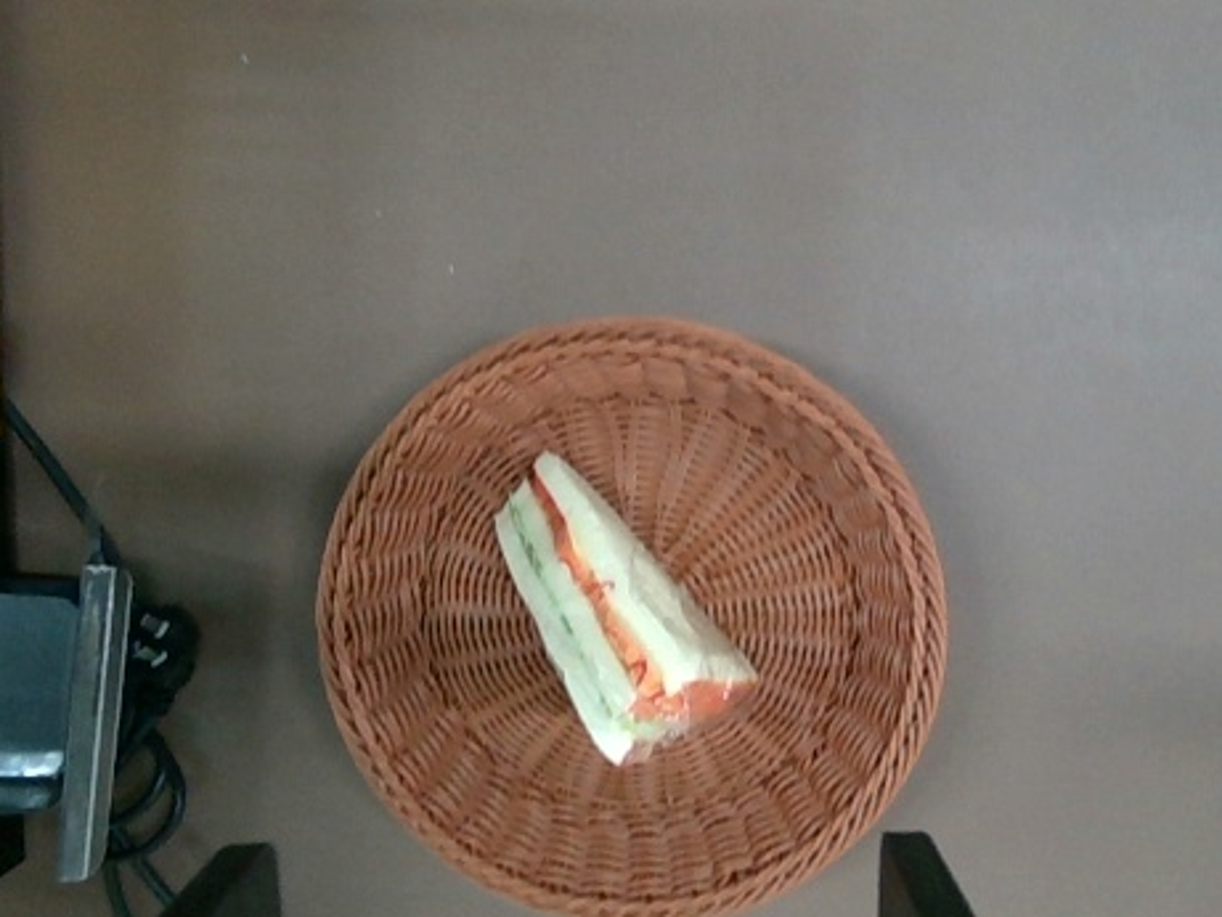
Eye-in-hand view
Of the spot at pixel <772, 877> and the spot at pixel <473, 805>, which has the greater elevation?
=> the spot at pixel <772, 877>
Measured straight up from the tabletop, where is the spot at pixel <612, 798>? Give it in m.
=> 0.016 m
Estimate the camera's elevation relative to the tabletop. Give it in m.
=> 0.521 m
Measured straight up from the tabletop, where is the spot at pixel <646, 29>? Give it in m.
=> 0.000 m
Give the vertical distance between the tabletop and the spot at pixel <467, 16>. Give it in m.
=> 0.000 m
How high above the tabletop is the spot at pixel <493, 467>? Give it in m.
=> 0.017 m
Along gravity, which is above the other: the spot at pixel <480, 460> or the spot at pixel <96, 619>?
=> the spot at pixel <96, 619>
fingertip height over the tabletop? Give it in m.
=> 0.368 m
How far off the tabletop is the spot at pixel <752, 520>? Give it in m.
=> 0.017 m
